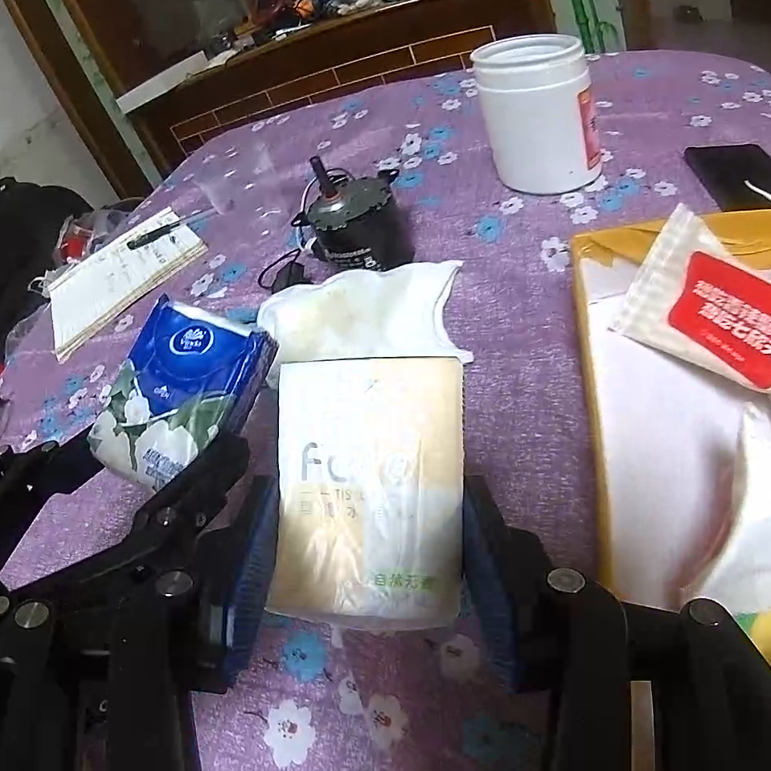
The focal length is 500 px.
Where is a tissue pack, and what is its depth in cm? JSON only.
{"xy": [371, 433], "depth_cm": 11.6}
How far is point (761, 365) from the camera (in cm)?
14.9
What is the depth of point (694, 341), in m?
0.184
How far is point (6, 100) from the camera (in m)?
1.256
